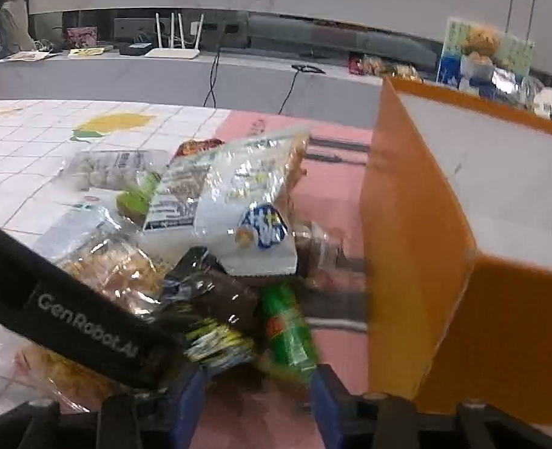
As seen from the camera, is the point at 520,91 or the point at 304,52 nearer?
the point at 520,91

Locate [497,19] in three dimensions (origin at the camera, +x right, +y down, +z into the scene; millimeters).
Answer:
(903, -853, 1569)

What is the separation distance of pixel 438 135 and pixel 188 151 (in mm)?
225

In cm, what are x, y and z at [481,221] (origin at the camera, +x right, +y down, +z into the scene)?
(19.7, -0.6, 40.8)

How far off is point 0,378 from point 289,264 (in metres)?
0.168

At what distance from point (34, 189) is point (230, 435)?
11.85 inches

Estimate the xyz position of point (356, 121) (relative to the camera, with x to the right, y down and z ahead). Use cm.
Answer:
(29.1, -37.3, 160.1)

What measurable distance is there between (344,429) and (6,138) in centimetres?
56.1

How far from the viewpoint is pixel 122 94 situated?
5.386 feet

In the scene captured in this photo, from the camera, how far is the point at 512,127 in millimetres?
374

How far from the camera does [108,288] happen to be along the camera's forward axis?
222 millimetres

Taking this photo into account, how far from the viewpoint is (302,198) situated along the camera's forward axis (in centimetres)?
40.7

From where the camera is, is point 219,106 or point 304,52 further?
point 304,52

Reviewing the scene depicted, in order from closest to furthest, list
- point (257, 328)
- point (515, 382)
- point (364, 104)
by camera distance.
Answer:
point (515, 382) → point (257, 328) → point (364, 104)

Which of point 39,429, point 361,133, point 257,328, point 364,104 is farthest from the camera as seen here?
point 364,104

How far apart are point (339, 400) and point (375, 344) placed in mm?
141

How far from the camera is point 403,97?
374mm

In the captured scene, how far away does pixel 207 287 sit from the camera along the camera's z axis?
22.1cm

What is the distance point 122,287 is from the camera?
0.225 m

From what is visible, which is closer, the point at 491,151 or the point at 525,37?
the point at 491,151

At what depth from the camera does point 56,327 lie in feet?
0.374

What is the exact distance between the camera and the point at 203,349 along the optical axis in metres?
0.187

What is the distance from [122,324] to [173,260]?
5.34 inches
